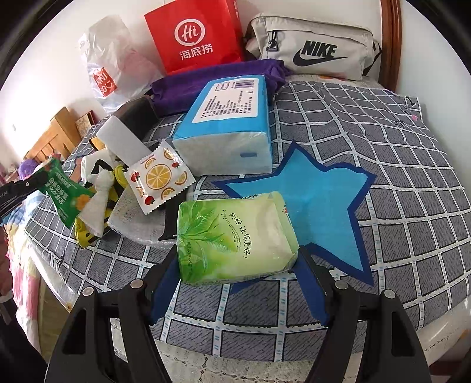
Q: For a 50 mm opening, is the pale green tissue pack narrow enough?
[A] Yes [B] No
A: B
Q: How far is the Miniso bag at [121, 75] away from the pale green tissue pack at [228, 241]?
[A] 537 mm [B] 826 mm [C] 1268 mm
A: A
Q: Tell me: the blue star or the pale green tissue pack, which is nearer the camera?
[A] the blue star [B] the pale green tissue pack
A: B
